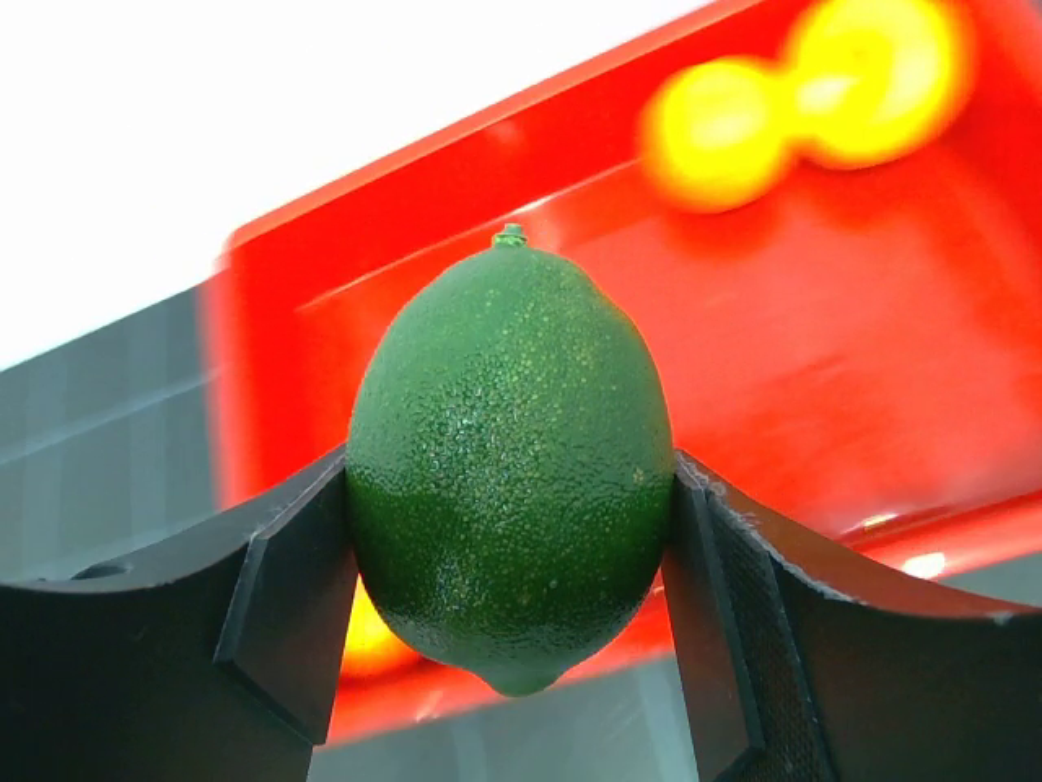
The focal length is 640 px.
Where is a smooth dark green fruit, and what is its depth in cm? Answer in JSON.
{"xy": [512, 443], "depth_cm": 10.6}
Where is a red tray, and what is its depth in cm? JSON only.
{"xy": [840, 326], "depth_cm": 33.8}
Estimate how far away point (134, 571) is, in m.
0.075
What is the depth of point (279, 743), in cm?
9.9
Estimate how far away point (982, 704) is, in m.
0.051
